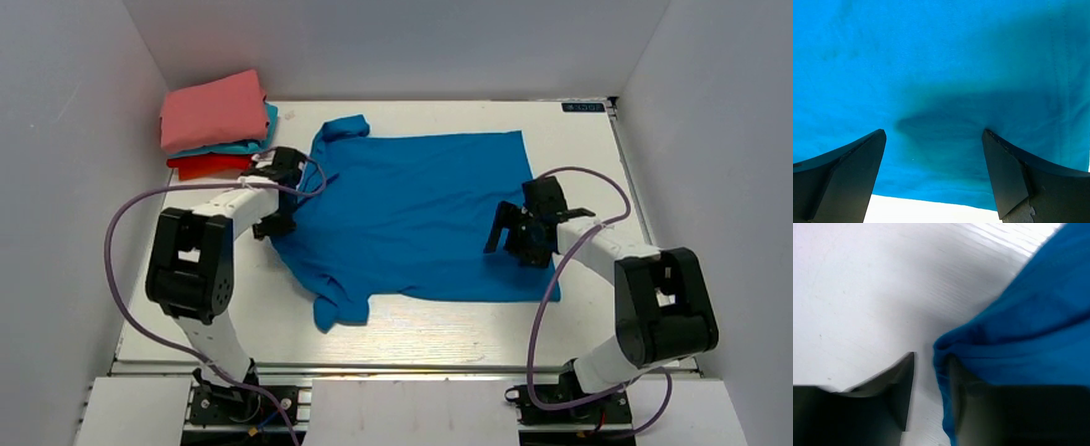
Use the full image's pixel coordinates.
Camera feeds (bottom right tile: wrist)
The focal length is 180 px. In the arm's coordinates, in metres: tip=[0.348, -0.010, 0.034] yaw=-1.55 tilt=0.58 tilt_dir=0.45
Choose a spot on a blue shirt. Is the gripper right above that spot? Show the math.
Blue shirt: pixel (1025, 325)
Going straight down, the gripper lands at: (938, 347)
Offset right in the image ≈ 0.070 m
Offset up in the image ≈ 0.028 m
Image right, in the arm's axes = (cos(yaw), sin(yaw)) = (cos(-1.55), sin(-1.55)) = (0.021, -1.000)
Image up, in the arm's axes = (-sin(yaw), cos(yaw)) = (1.000, 0.021)
Move = offset right · image right + offset up · image up = 0.070 · (0.021, -1.000) + 0.028 · (1.000, 0.021) = (0.029, -0.069) m
New position = tip + move = (0.348, -0.010) + (0.029, -0.069) = (0.377, -0.079) m
Length of the move = √(0.029² + (-0.069)²) = 0.075 m
Lined up (within 0.02 m)? 0.075 ≥ 0.02, so no
